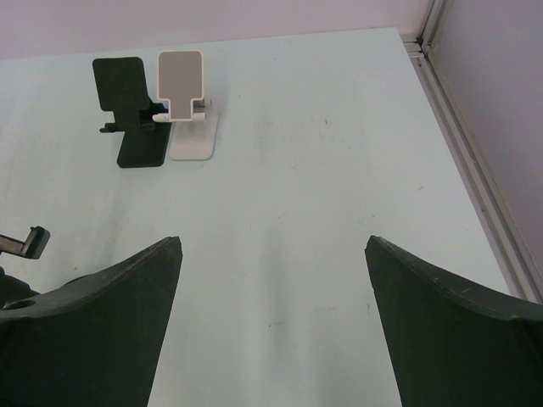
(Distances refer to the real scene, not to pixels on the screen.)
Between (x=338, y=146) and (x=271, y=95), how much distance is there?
0.151m

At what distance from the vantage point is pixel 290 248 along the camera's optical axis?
41.9 cm

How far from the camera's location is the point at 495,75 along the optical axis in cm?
49.2

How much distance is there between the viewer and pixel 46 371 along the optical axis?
0.211ft

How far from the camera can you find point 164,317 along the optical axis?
0.127m

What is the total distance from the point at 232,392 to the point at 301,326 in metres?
0.098

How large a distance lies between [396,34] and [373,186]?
1.166ft

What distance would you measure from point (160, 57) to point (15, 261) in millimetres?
329

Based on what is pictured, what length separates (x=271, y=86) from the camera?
0.568m

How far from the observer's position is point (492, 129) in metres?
0.504

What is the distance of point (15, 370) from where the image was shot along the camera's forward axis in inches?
2.32

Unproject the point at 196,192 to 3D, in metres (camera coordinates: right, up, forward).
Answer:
(-0.111, 0.019, 0.467)

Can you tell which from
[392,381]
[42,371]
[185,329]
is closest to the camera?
[42,371]

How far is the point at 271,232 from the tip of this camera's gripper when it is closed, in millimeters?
283

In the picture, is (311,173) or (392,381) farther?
(311,173)

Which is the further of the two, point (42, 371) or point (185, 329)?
point (185, 329)

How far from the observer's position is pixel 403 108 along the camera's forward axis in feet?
1.744

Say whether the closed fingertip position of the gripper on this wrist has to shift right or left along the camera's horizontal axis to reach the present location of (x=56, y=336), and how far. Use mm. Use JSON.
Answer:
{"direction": "left", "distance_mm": 43}

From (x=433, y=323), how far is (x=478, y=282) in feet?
1.200

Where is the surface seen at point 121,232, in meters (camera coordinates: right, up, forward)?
(-0.205, -0.036, 0.442)

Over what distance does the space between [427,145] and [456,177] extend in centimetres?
6.5

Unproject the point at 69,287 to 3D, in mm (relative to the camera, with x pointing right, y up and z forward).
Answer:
(-56, -22, 89)

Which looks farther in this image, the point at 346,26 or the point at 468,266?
the point at 346,26

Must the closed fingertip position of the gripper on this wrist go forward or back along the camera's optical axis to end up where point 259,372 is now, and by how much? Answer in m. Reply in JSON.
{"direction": "forward", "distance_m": 0.201}

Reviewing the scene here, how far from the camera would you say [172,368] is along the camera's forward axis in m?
0.356

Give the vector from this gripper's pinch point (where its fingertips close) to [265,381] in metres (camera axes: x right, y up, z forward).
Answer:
(-0.009, -0.167, 0.197)

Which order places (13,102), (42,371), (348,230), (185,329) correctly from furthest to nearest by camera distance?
(13,102) > (348,230) > (185,329) > (42,371)
